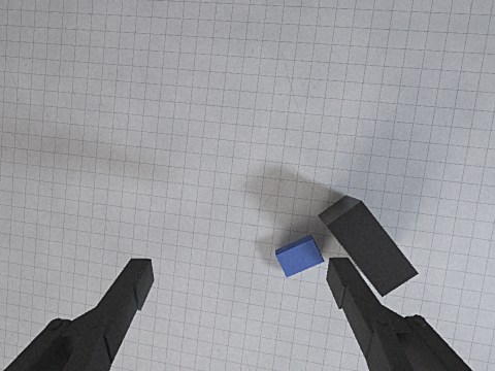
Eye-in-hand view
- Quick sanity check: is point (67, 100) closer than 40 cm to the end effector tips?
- yes
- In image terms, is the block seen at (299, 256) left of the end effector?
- no
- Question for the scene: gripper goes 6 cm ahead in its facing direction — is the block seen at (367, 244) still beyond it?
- no
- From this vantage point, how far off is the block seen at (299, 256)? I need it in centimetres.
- approx. 22.0 cm
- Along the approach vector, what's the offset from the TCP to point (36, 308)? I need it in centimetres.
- approx. 9.1 cm
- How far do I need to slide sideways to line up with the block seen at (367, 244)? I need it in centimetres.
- right by 9.0 cm
